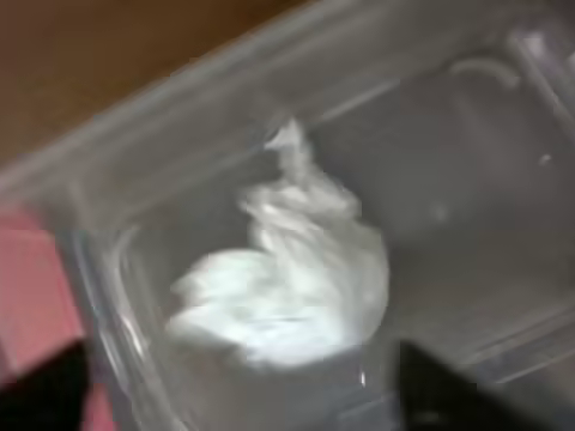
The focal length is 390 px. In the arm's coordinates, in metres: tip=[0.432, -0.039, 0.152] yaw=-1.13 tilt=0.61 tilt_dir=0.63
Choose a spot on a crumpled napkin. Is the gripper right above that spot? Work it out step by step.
Crumpled napkin: at (282, 281)
Spot straight below the gripper: (271, 314)
Offset right in the picture ≈ 0.005 m
Offset up in the picture ≈ 0.018 m
Picture right, in the arm's axes = (cos(yaw), sin(yaw)) = (cos(-1.13), sin(-1.13)) = (0.427, -0.904)
Picture up, in the arm's axes = (-sin(yaw), cos(yaw)) = (0.904, 0.427)
Move = offset right · picture right + offset up · picture up = 0.005 · (0.427, -0.904) + 0.018 · (0.904, 0.427) = (0.018, 0.003) m
Goal = tip + move = (0.432, -0.039) + (0.018, 0.003) = (0.450, -0.036) m
Distance to move = √(0.018² + 0.003²) = 0.018 m
Lined up (within 0.02 m)? 0.018 < 0.02, so yes
